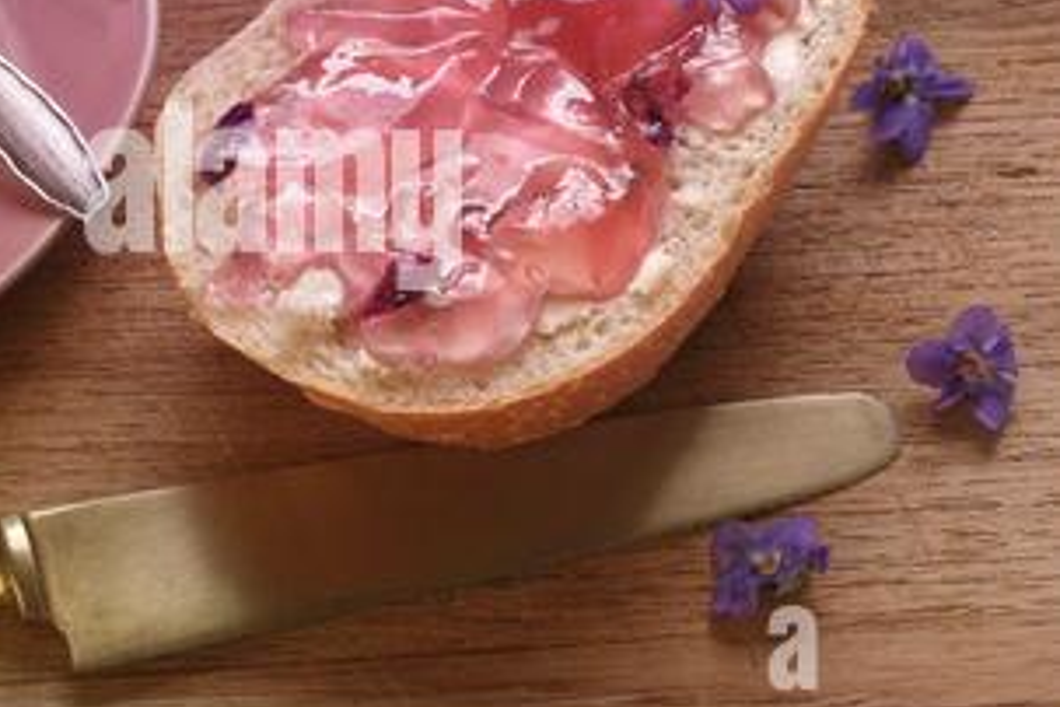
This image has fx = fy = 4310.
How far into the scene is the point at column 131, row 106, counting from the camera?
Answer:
~0.636 meters
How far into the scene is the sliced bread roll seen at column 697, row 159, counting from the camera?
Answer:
~0.615 meters
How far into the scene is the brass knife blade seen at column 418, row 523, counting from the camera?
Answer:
~0.609 meters
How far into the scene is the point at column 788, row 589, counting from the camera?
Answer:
~0.604 meters
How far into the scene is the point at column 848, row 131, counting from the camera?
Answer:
~0.653 meters
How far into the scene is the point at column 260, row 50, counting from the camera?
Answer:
~0.629 meters
